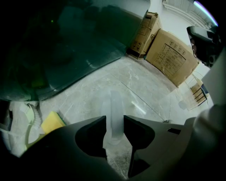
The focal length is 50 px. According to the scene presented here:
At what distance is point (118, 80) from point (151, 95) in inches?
7.60

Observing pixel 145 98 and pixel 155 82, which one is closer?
pixel 145 98

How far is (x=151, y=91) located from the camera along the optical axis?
0.27m

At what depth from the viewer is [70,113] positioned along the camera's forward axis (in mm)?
143

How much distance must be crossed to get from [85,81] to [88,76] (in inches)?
1.35

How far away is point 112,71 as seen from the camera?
0.970 ft

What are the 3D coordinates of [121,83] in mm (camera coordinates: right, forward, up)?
(39, 254, 33)

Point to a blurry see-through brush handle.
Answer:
(114, 113)

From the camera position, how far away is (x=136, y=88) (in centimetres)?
25.6

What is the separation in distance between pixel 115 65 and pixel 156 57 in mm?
561

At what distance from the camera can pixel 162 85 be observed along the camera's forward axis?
0.33 metres

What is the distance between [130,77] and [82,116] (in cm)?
29.6

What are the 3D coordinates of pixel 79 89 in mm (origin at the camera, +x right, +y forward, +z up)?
(-138, 196, 2)

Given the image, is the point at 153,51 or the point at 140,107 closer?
the point at 140,107

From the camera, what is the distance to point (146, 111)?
0.636 ft

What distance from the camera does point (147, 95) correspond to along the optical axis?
244 millimetres

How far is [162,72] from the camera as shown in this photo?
507 mm

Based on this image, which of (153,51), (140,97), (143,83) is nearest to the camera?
(140,97)
